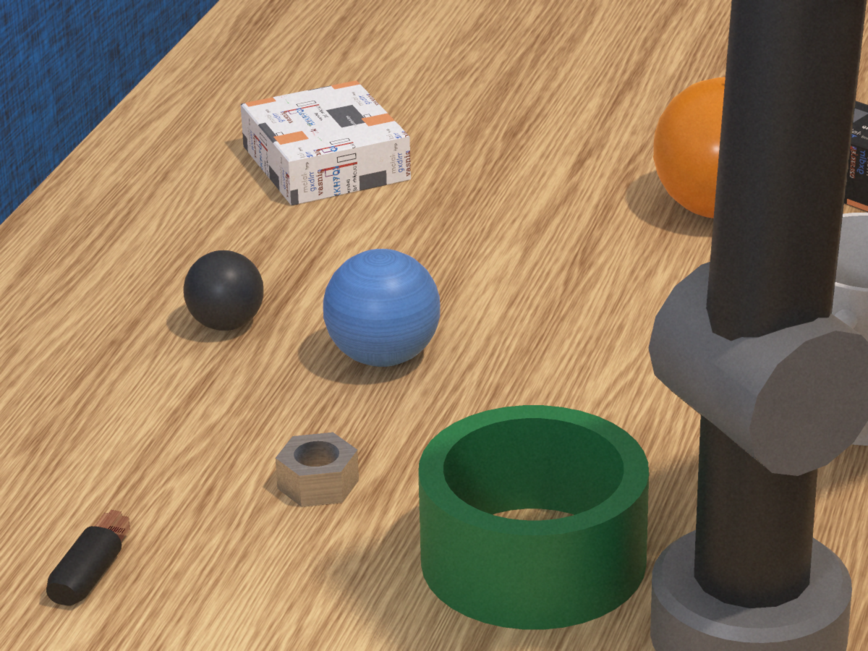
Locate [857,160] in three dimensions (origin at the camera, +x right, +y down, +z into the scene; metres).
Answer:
(0.225, -0.087, 1.320)

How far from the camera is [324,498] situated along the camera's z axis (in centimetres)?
110.6

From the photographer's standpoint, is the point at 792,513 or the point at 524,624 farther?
the point at 524,624

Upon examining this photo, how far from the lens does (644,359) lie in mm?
1207

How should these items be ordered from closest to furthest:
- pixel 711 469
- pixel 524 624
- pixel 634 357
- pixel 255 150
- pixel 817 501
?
pixel 711 469 → pixel 524 624 → pixel 817 501 → pixel 634 357 → pixel 255 150

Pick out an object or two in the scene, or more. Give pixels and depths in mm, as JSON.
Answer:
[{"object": "nut", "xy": [317, 469], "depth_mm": 1102}, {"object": "box", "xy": [325, 142], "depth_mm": 1351}]

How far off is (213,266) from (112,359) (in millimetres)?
67

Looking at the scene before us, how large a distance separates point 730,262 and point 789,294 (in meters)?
0.02

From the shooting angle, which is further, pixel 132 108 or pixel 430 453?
pixel 132 108

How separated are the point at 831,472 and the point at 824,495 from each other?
19mm

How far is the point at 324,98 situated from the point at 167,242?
0.465 ft

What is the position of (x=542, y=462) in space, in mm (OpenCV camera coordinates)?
(47, 60, 1089)

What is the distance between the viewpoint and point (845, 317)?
1098 millimetres

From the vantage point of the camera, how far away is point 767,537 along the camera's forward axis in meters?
0.96

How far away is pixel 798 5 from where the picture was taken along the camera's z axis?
0.85m

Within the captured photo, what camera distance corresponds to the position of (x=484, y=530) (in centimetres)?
100.8

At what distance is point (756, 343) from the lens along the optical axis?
91.6 centimetres

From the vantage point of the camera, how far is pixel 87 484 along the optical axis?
1126 mm
